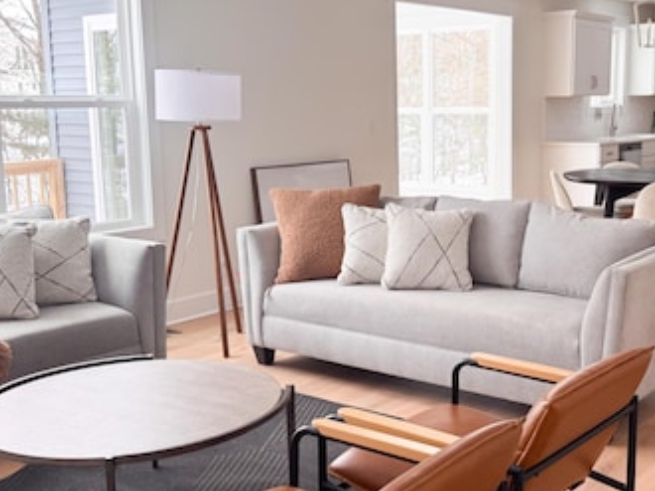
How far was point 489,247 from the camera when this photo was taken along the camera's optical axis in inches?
160

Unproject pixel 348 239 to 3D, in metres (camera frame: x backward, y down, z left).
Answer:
(-4.25, -0.03, -0.10)

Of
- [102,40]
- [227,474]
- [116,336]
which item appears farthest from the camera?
[102,40]

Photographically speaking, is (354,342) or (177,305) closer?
(354,342)

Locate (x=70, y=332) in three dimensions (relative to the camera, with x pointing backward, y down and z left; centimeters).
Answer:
(-369, 35, 102)

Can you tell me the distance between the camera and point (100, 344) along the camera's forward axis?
12.5 ft

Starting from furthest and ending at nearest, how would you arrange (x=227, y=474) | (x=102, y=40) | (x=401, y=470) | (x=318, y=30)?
1. (x=318, y=30)
2. (x=102, y=40)
3. (x=227, y=474)
4. (x=401, y=470)

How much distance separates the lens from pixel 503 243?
13.2 feet

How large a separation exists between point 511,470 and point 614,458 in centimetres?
144

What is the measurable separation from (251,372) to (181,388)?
26 cm

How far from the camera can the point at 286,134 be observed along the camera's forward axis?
5.91 m

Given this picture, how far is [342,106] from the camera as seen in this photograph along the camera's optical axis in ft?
20.6

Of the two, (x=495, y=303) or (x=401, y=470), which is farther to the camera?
(x=495, y=303)

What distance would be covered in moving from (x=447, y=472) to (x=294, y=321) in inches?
110

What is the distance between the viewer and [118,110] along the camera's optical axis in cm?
512

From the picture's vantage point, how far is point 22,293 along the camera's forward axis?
377cm

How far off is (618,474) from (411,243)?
145 cm

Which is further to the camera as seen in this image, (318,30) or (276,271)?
(318,30)

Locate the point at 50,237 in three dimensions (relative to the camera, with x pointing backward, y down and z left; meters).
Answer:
(-4.00, -0.04, 1.19)

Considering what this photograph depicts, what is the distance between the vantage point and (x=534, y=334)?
11.1 ft

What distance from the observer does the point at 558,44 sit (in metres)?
8.20

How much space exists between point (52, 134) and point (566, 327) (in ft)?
9.80

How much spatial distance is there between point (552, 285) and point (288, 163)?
255 centimetres
